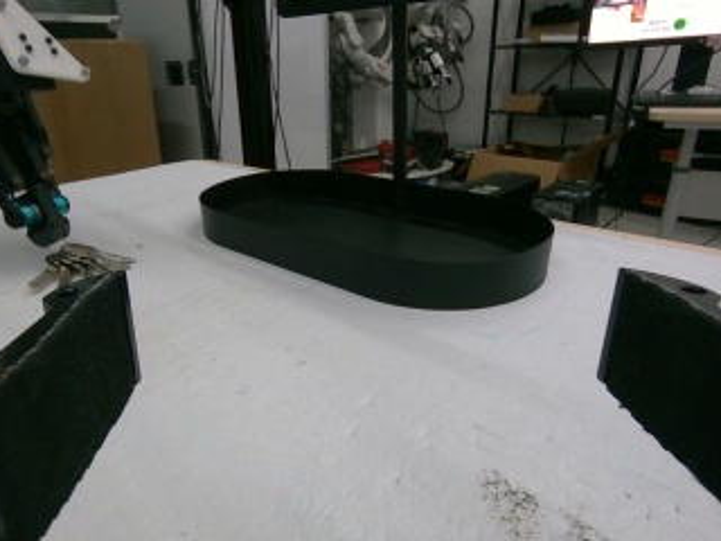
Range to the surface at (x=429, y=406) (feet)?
Approx. 0.7 feet
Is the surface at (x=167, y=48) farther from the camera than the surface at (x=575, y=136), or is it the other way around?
The surface at (x=575, y=136)
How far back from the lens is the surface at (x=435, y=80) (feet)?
Approx. 10.2 feet
